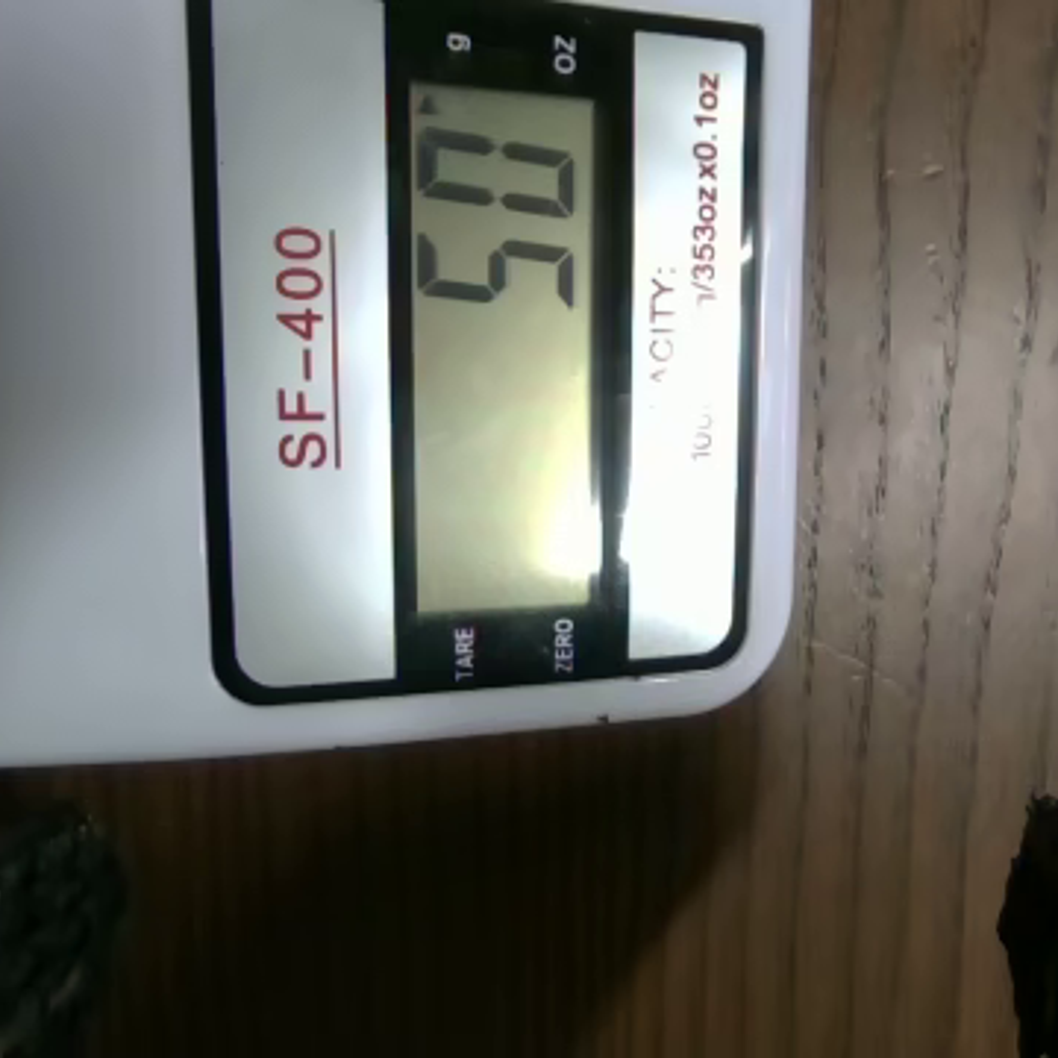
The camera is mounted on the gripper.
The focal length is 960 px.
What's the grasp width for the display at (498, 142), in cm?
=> 1.8 cm.
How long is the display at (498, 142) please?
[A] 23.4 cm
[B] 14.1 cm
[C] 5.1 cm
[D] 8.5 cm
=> [C]
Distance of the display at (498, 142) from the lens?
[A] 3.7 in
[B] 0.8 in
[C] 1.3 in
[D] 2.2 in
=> [A]
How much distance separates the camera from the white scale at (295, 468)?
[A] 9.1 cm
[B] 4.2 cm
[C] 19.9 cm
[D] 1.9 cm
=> [A]
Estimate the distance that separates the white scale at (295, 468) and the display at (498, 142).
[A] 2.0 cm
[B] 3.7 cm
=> [B]
